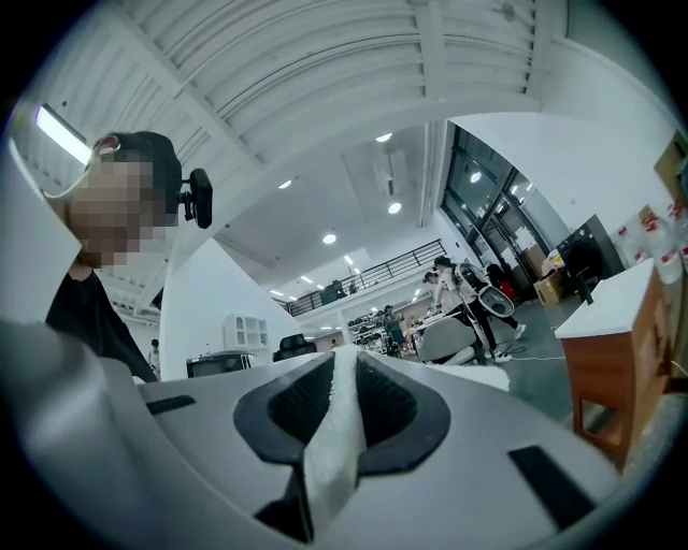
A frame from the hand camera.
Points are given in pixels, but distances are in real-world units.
Length of the straight line joining the spot at <294, 223> and the spot at <430, 356>? 20.1 feet
How far does the spot at <234, 174> sit from the spot at <339, 187>? 14.6 feet
Distance of the spot at <430, 356> from the lens? 3.6 feet
